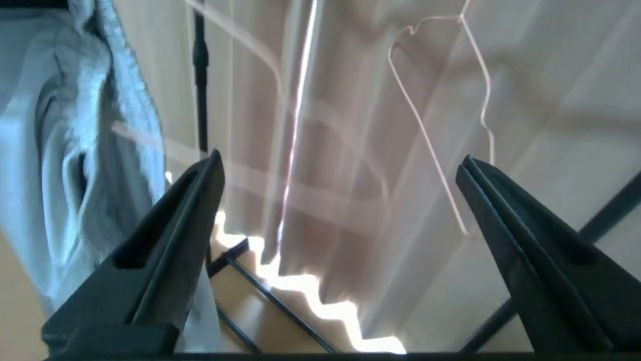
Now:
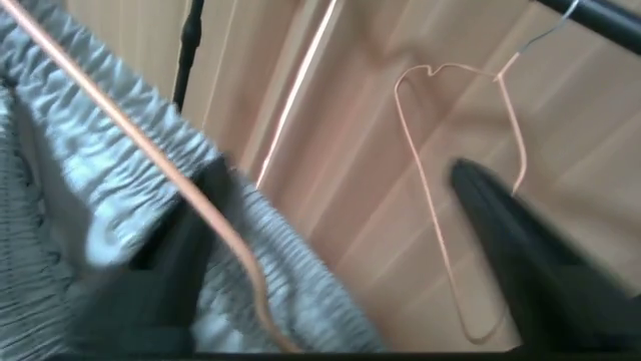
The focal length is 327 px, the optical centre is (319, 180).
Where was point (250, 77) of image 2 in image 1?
[260, 81]
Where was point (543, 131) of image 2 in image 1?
[534, 60]
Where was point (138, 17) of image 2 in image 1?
[155, 55]
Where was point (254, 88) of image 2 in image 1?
[266, 90]
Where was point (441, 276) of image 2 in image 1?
[474, 221]
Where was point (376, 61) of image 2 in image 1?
[366, 37]
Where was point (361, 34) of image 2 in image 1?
[347, 16]
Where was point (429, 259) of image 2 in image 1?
[459, 208]
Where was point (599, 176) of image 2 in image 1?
[598, 88]
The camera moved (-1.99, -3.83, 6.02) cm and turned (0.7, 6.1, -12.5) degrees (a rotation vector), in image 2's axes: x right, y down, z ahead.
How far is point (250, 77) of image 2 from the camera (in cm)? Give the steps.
In image 1: (260, 81)
Lens distortion: small
Without the rotation = (260, 81) rotated by (-0.7, -6.1, 12.5) degrees = (247, 69)
Disparity in y = 69 - 77 = -8 px, too small to triangulate
Depth ≈ 66.4 cm
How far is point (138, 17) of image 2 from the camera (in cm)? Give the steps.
In image 1: (155, 55)
Lens distortion: small
Without the rotation = (155, 55) rotated by (-0.7, -6.1, 12.5) degrees = (143, 15)
Disparity in x = 143 - 138 = 5 px, too small to triangulate
Depth ≈ 80.2 cm
